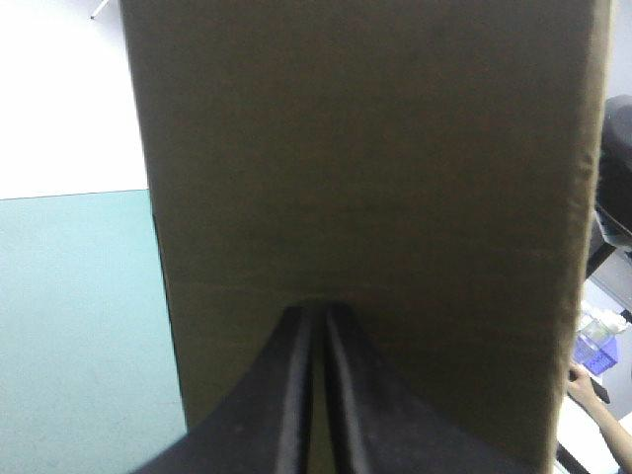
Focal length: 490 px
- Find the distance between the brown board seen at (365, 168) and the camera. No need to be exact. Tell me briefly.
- It's roughly 105 millimetres from the lens.
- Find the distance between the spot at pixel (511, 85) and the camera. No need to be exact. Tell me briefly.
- It's roughly 94 millimetres from the lens.
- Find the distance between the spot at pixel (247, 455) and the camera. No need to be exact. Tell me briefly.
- It's roughly 62 millimetres from the lens.
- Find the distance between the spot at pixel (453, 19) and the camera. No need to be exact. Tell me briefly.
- It's roughly 93 millimetres from the lens.
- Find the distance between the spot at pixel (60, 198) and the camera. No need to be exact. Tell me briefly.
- It's roughly 671 millimetres from the lens.
